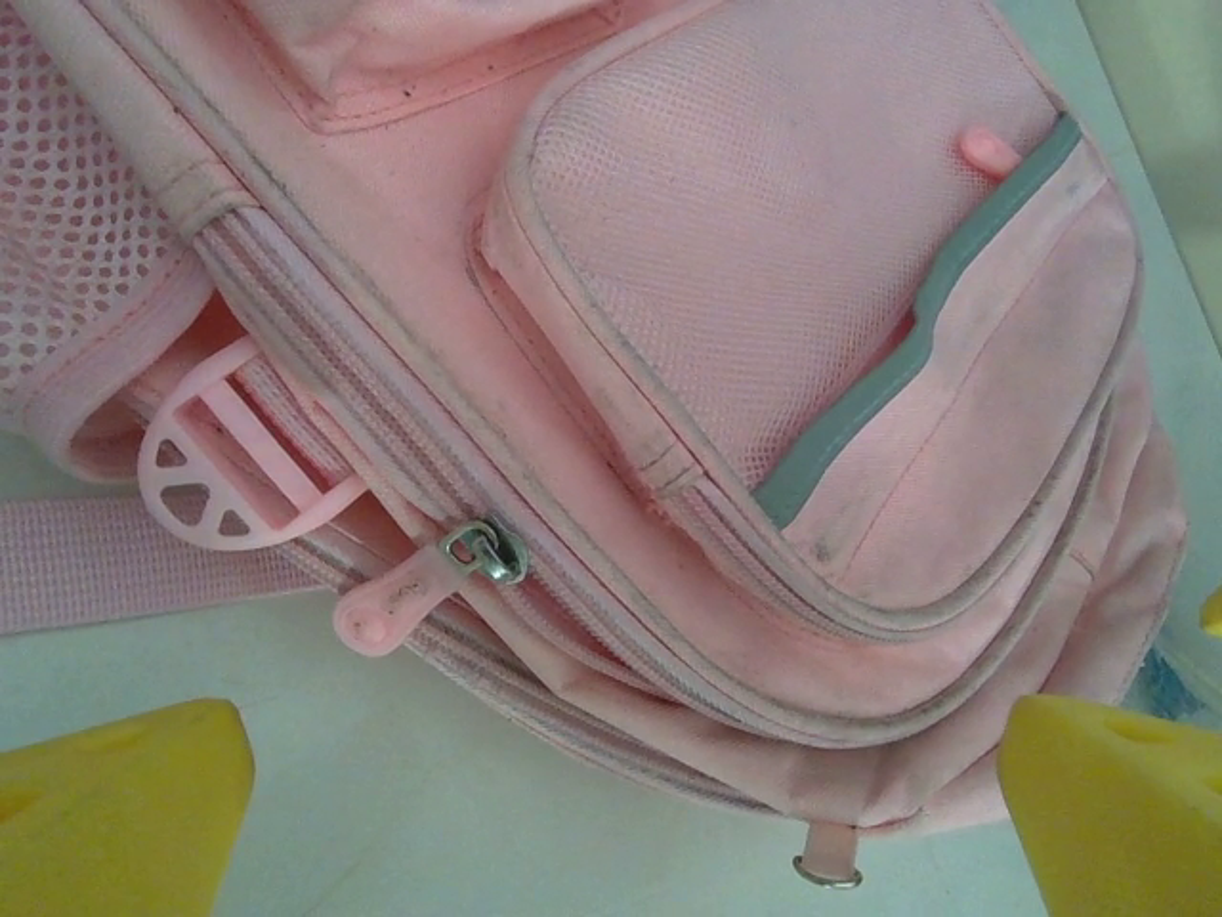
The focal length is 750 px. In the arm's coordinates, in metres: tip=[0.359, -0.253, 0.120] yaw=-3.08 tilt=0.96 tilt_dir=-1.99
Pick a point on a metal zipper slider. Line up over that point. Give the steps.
Metal zipper slider: at (384, 610)
Where the gripper would land: (389, 741)
Error right in the picture ~ -0.016 m
Error up in the picture ~ 0.022 m
Picture right, in the arm's axes = (cos(yaw), sin(yaw)) = (cos(-3.08), sin(-3.08)) = (-0.998, -0.062)
Picture up, in the arm's axes = (-sin(yaw), cos(yaw)) = (0.062, -0.998)
Move = error right * picture right + error up * picture up = -0.016 * (-0.998, -0.062) + 0.022 * (0.062, -0.998) = (0.017, -0.021) m
Goal = tip + move = (0.359, -0.253) + (0.017, -0.021) = (0.376, -0.274) m
Length of the move = sqrt(0.017**2 + (-0.021)**2) = 0.027 m
Lined up to begin with (within 0.02 m)? 0.027 >= 0.02, so no
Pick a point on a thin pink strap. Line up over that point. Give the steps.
Thin pink strap: at (83, 562)
Where the gripper would land: (389, 741)
Error right in the picture ~ -0.066 m
Error up in the picture ~ 0.034 m
Picture right, in the arm's axes = (cos(yaw), sin(yaw)) = (cos(-3.08), sin(-3.08)) = (-0.998, -0.062)
Picture up, in the arm's axes = (-sin(yaw), cos(yaw)) = (0.062, -0.998)
Move = error right * picture right + error up * picture up = -0.066 * (-0.998, -0.062) + 0.034 * (0.062, -0.998) = (0.068, -0.030) m
Goal = tip + move = (0.359, -0.253) + (0.068, -0.030) = (0.427, -0.283) m
Length of the move = sqrt(0.068**2 + (-0.030)**2) = 0.074 m
Lined up to begin with (within 0.02 m)? 0.074 >= 0.02, so no
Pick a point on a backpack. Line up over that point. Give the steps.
Backpack: at (673, 354)
Where the gripper would land: (389, 741)
Error right in the picture ~ 0.025 m
Error up in the picture ~ 0.071 m
Picture right, in the arm's axes = (cos(yaw), sin(yaw)) = (cos(-3.08), sin(-3.08)) = (-0.998, -0.062)
Picture up, in the arm's axes = (-sin(yaw), cos(yaw)) = (0.062, -0.998)
Move = error right * picture right + error up * picture up = 0.025 * (-0.998, -0.062) + 0.071 * (0.062, -0.998) = (-0.021, -0.072) m
Goal = tip + move = (0.359, -0.253) + (-0.021, -0.072) = (0.338, -0.325) m
Length of the move = sqrt((-0.021)**2 + (-0.072)**2) = 0.075 m
Lined up to begin with (within 0.02 m)? 0.075 >= 0.02, so no
